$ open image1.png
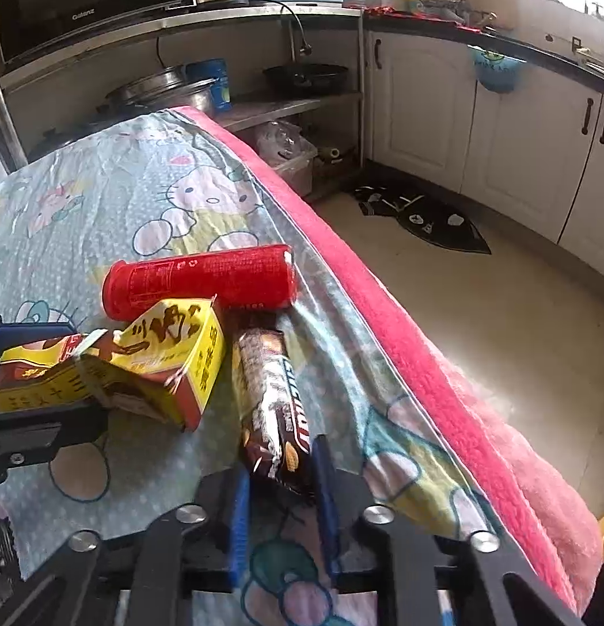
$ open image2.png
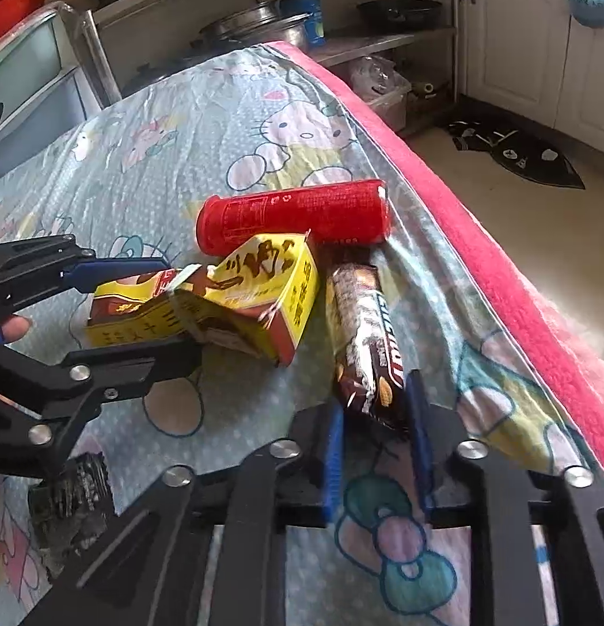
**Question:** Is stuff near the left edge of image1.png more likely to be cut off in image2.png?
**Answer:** no

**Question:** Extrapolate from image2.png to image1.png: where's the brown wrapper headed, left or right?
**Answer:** left

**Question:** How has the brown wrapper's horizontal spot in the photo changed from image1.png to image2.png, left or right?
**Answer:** right

